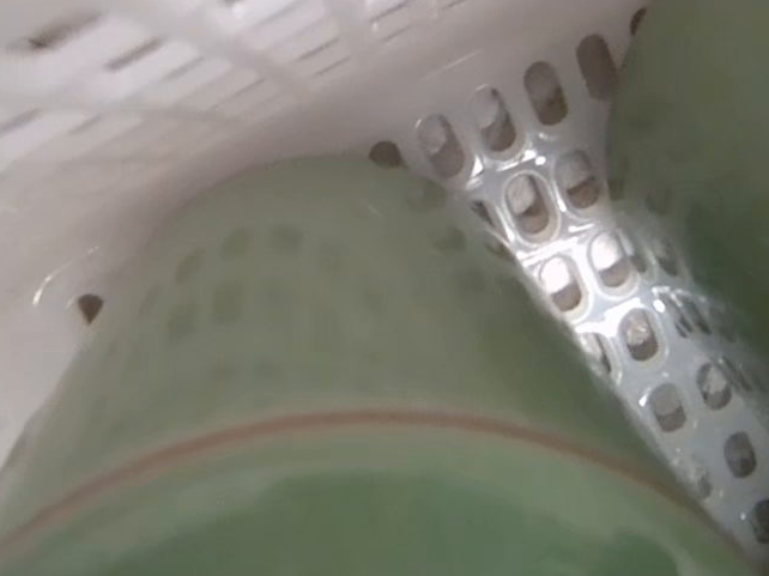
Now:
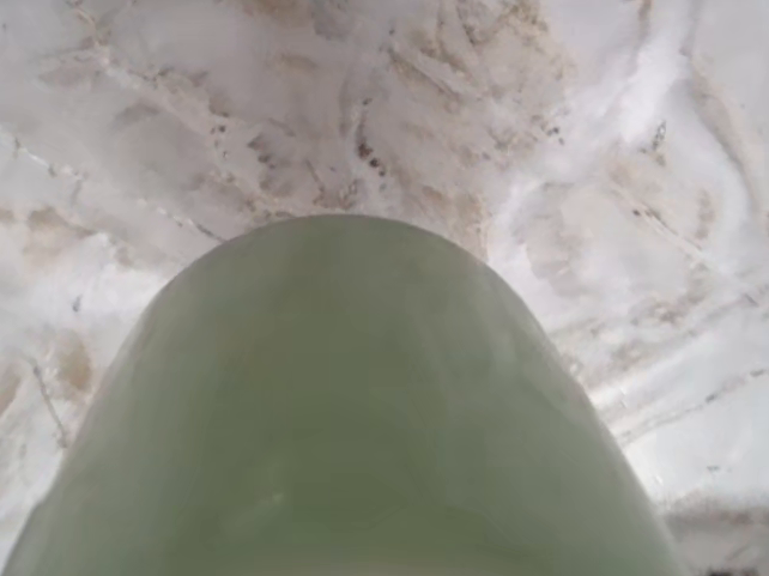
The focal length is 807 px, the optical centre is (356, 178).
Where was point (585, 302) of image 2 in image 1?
out of view
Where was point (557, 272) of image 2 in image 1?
out of view
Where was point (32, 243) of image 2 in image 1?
out of view
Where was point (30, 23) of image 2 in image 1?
out of view
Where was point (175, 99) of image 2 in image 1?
out of view
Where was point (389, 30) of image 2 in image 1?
out of view
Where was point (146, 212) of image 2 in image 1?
out of view
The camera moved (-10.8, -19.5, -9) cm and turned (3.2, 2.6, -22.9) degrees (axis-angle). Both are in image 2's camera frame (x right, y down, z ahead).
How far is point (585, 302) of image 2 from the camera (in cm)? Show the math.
Match in image 1: out of view, so can't triangulate
Estimated depth ≈ 19.4 cm
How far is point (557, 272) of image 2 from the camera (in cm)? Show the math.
Match in image 1: out of view, so can't triangulate
Estimated depth ≈ 19.3 cm
